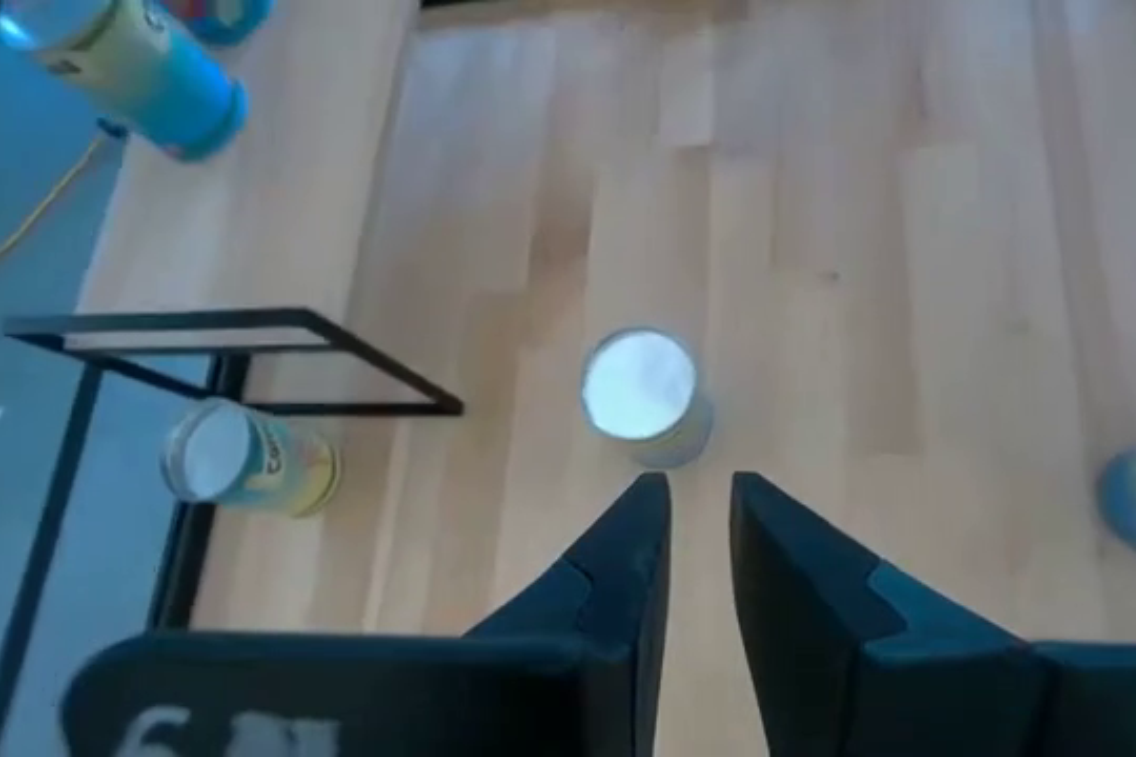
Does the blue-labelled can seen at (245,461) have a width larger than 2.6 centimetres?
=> Yes
